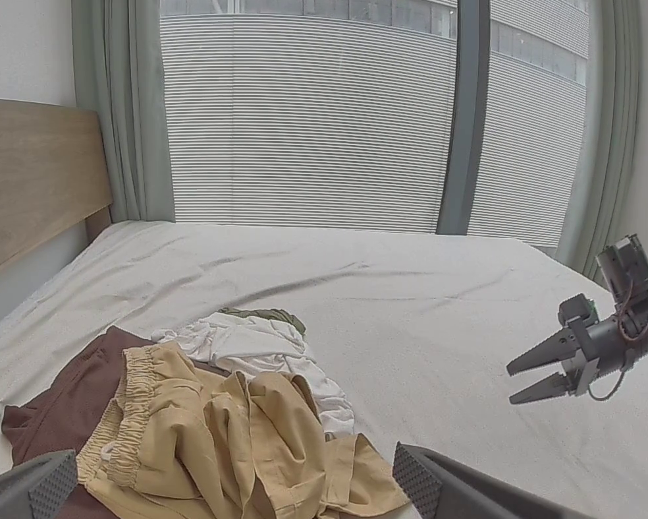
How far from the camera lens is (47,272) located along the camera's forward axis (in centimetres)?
79.7

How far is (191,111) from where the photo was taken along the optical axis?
1.332 meters

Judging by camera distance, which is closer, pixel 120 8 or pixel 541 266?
pixel 120 8

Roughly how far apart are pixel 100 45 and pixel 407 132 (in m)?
1.371

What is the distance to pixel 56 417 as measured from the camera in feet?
0.928

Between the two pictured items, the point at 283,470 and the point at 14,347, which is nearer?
the point at 283,470

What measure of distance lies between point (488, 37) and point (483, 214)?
2.727ft

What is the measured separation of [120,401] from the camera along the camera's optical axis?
0.331 m

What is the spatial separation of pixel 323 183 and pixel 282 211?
228mm

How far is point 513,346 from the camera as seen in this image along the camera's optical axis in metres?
0.725

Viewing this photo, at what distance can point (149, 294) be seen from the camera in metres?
0.706

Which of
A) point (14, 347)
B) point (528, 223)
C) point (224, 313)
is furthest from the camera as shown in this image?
point (528, 223)

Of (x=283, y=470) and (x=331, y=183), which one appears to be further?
(x=331, y=183)

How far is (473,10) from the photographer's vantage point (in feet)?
4.561

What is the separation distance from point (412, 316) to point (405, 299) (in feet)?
0.311

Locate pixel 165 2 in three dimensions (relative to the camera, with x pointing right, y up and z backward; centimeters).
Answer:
(-59.6, 112.1, -115.2)

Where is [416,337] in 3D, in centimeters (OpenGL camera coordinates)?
(19.7, -15.9, -71.4)

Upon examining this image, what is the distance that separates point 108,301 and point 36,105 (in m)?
0.617

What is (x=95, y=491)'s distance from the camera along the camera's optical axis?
0.236 meters

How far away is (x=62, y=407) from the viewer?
0.298 m

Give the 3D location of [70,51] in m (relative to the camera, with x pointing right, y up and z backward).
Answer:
(-0.910, 0.841, -0.954)

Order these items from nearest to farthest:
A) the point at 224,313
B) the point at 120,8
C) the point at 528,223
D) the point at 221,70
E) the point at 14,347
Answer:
the point at 14,347, the point at 224,313, the point at 120,8, the point at 221,70, the point at 528,223

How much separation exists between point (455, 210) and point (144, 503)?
1727 millimetres
